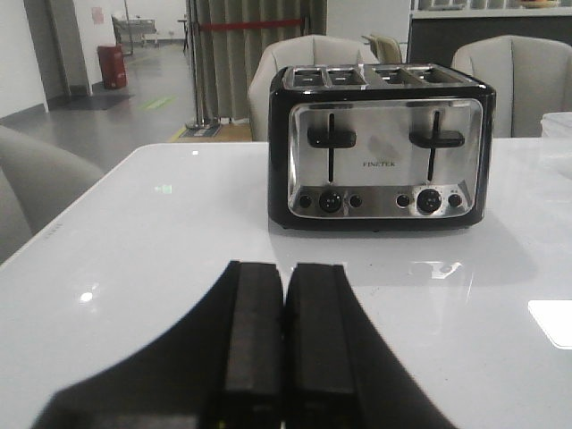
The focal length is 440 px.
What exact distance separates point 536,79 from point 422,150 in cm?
104.9

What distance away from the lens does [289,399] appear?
7.2 centimetres

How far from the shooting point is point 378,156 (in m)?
0.502

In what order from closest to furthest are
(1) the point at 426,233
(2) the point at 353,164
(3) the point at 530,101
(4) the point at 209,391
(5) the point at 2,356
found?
(4) the point at 209,391
(5) the point at 2,356
(2) the point at 353,164
(1) the point at 426,233
(3) the point at 530,101

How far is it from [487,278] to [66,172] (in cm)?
63.2

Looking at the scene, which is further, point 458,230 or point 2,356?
point 458,230

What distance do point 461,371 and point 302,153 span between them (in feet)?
0.884

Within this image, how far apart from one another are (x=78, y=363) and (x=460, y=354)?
0.307 m

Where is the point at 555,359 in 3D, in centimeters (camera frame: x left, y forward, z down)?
(-21.1, 34.6, 13.0)

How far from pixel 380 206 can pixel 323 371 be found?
0.454 m

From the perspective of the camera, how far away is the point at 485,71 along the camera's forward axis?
131.3cm

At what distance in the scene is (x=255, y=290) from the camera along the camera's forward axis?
0.332ft

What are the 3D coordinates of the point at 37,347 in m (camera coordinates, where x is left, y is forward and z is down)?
(0.210, 0.372, 0.129)

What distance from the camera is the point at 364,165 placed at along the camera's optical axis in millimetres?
507

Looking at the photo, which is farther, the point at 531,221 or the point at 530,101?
the point at 530,101

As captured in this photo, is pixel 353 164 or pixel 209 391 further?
pixel 353 164

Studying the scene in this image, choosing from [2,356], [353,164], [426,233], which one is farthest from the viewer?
[426,233]

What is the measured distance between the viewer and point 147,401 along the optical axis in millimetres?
61

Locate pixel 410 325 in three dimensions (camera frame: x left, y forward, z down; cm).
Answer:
(-10.9, 38.6, 11.5)

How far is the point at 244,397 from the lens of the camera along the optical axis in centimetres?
7.0

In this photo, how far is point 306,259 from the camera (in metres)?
0.490

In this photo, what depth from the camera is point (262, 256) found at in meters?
0.501

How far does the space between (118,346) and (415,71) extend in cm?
51.9
